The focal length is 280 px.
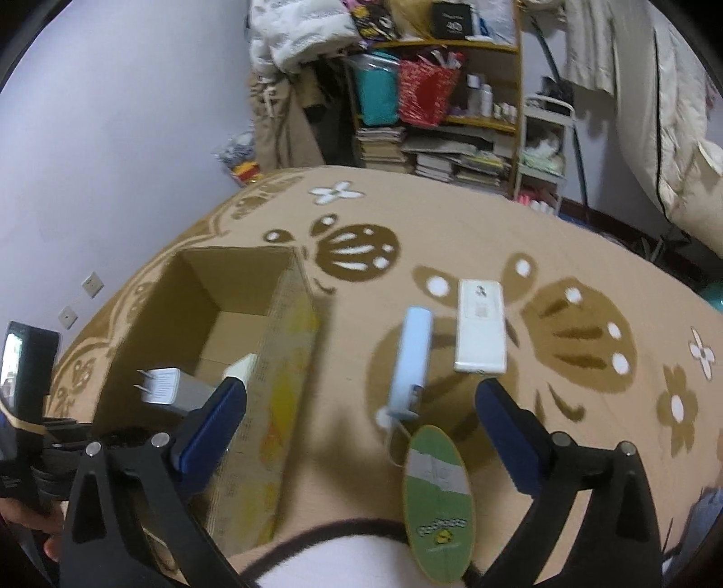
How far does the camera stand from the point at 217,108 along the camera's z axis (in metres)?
0.966

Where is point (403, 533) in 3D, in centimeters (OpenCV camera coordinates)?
(3.4, 18.4, 16.2)

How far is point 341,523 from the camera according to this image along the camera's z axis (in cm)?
17.4

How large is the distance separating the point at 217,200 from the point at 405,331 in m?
1.312

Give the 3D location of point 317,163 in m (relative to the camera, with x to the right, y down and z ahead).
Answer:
(-0.195, -0.625, 1.154)

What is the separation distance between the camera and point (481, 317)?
0.262m

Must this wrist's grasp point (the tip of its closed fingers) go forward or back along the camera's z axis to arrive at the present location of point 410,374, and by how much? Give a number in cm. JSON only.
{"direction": "forward", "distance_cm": 10.3}

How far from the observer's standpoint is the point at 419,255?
1.138 ft

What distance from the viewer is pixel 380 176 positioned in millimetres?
520

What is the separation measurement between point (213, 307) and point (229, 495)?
240 mm

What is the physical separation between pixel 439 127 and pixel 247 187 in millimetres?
773

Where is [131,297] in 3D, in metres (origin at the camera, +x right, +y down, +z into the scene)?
(-0.435, -0.007, 0.399)

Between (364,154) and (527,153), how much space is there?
687mm

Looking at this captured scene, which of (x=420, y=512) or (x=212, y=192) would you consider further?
(x=212, y=192)

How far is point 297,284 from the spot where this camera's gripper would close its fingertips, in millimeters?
124

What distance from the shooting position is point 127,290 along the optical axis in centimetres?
42.1

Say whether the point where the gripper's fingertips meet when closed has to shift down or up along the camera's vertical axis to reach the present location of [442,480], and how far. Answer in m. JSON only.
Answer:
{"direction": "down", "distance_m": 0.105}

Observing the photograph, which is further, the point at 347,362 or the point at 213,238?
the point at 213,238

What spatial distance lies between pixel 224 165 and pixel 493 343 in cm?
139.7

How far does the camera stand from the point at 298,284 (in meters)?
0.231

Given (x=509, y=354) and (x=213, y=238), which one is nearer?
(x=509, y=354)

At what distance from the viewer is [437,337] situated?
274 millimetres

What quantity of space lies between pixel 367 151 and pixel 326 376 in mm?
1104

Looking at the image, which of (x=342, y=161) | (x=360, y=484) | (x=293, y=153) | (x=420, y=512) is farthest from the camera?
(x=342, y=161)

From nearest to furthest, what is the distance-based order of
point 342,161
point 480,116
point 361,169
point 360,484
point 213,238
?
point 360,484
point 213,238
point 361,169
point 480,116
point 342,161

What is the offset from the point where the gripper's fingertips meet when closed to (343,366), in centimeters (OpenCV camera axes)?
(-1.8, 2.7, 13.8)

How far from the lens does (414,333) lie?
0.256m
